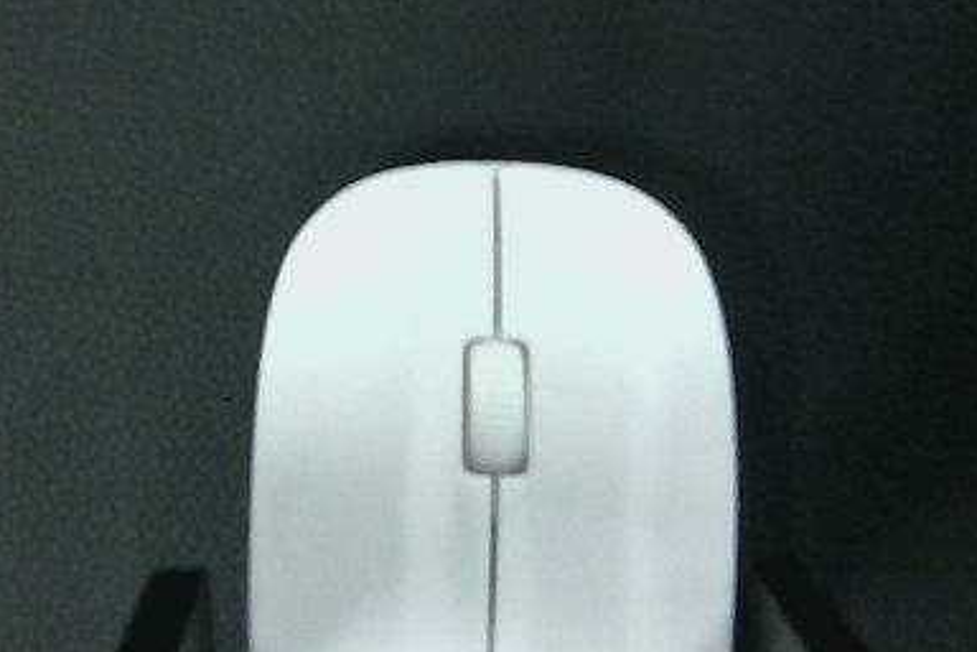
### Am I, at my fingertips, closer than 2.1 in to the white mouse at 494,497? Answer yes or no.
yes

